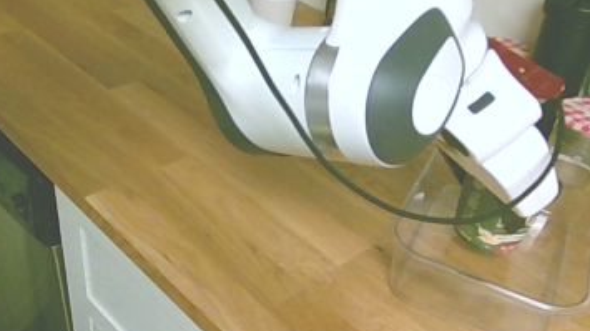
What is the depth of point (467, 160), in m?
0.574
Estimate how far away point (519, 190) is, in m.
0.506
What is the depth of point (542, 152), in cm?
49.7
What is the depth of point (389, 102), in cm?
40.3
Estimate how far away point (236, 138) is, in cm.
49.9
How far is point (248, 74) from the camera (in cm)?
46.5
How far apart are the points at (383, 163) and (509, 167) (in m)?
0.124
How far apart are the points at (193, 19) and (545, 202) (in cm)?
31.3
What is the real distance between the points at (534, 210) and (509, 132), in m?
0.081
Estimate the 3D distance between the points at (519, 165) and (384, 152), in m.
0.138
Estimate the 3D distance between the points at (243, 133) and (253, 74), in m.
0.048
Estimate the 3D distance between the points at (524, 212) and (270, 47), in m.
0.243
